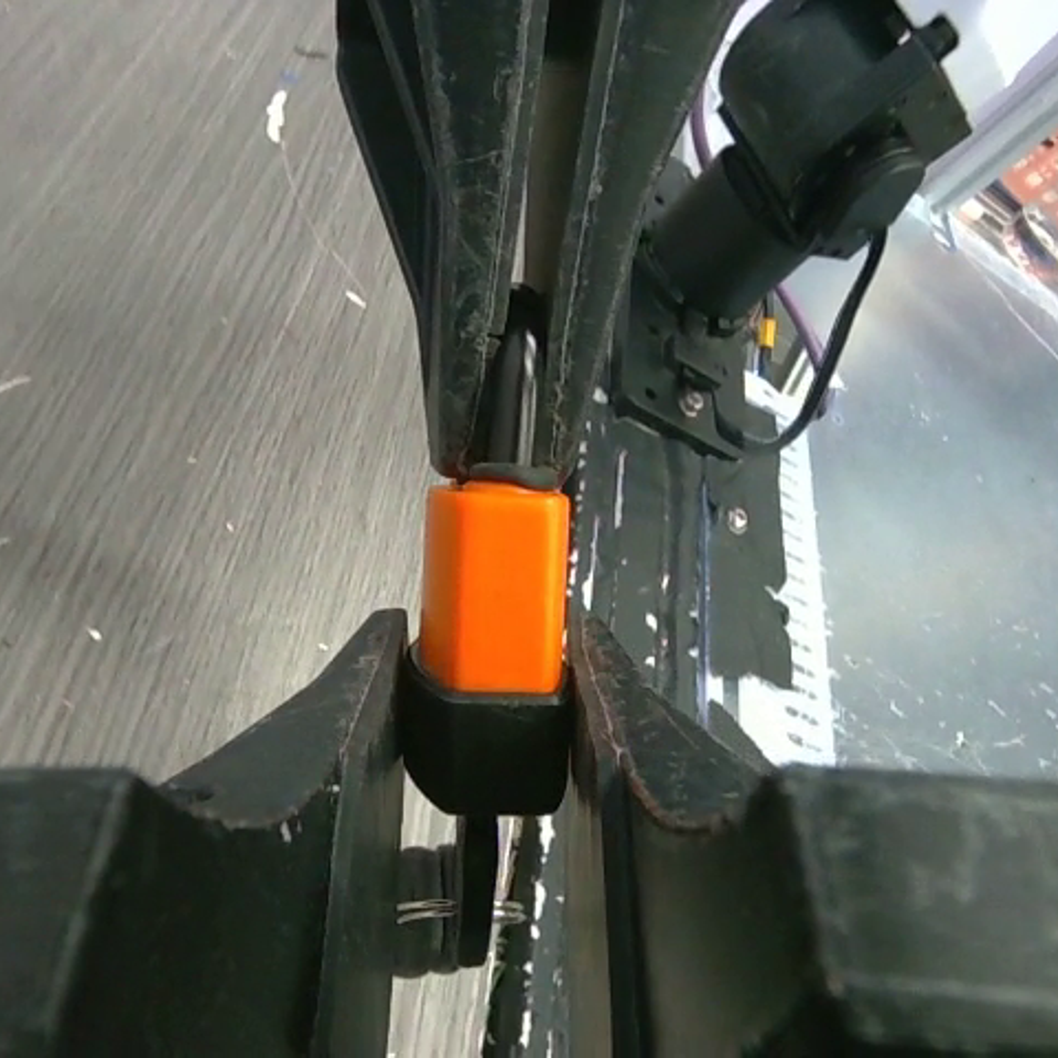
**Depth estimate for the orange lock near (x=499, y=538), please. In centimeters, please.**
It's 10.8 centimeters away.

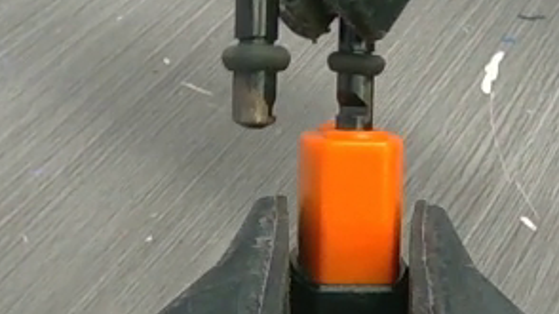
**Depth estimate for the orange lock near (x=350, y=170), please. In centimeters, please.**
It's 12.8 centimeters away.

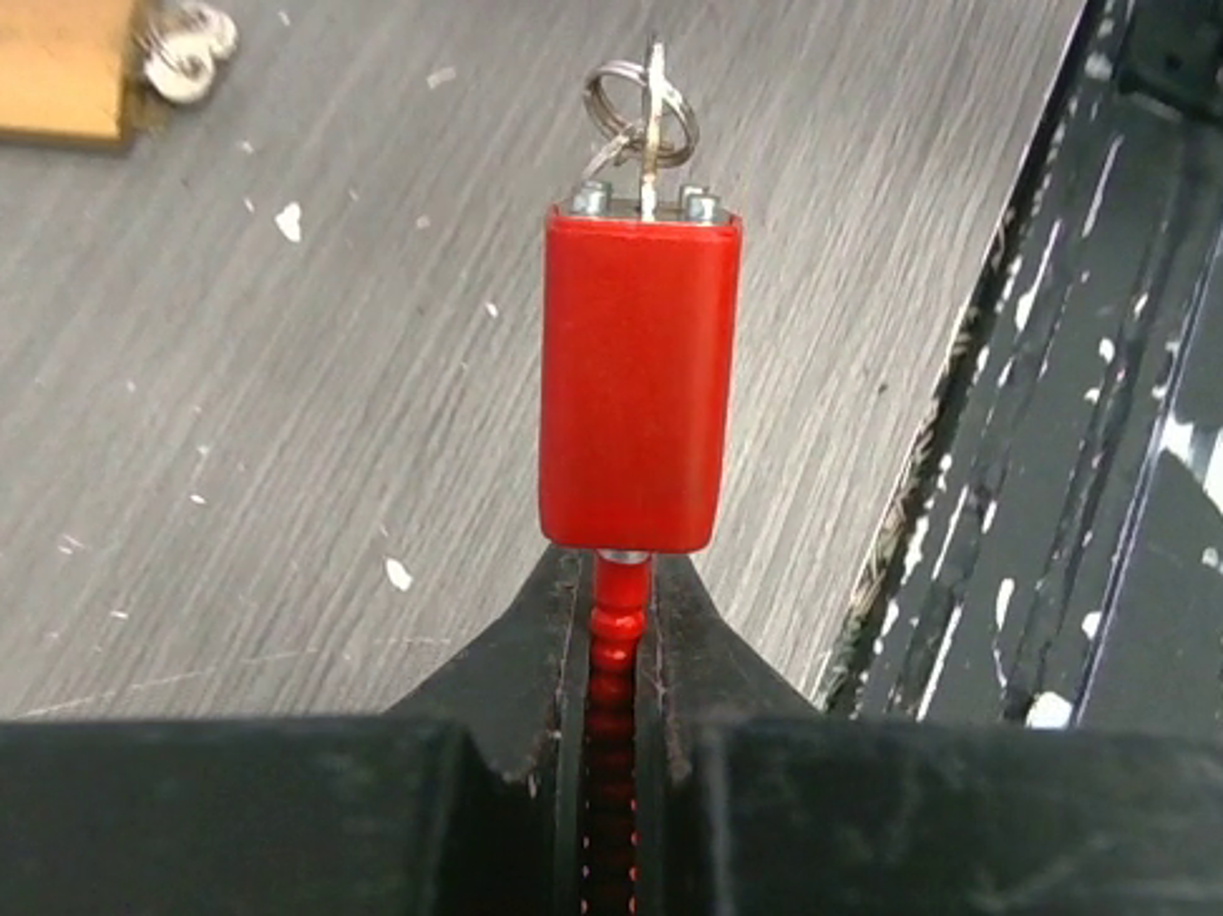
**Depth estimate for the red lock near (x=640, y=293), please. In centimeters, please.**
It's 8.5 centimeters away.

